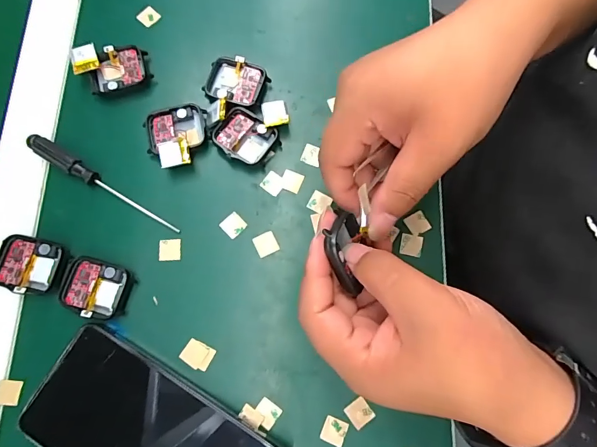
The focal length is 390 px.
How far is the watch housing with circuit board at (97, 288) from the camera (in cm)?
26.7
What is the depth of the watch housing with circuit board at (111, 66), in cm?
30.3
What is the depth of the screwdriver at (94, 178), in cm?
28.4
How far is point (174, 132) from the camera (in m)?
0.283
